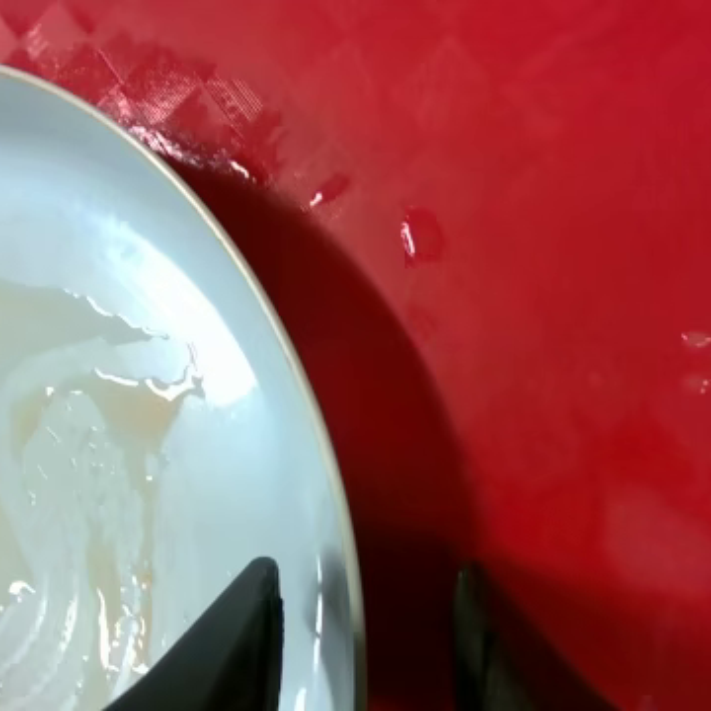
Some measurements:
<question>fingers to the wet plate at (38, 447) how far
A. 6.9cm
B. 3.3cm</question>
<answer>A. 6.9cm</answer>
